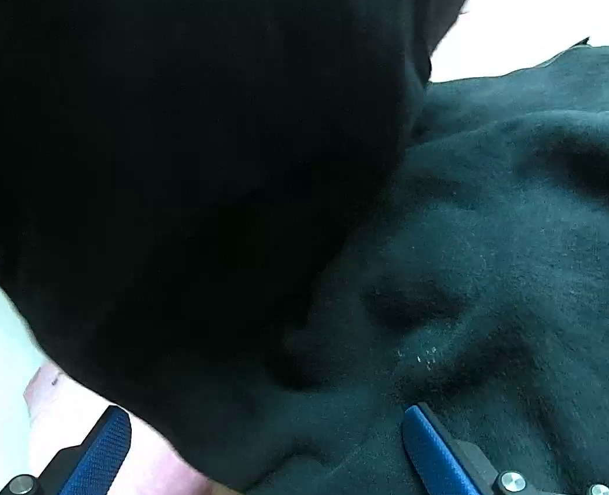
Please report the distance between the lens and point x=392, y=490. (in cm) 8.3 cm
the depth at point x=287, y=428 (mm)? 108 mm
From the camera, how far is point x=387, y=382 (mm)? 114 mm
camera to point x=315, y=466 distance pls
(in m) 0.098 m
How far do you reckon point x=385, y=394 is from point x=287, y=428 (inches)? 1.4 in
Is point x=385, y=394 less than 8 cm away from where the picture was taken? No
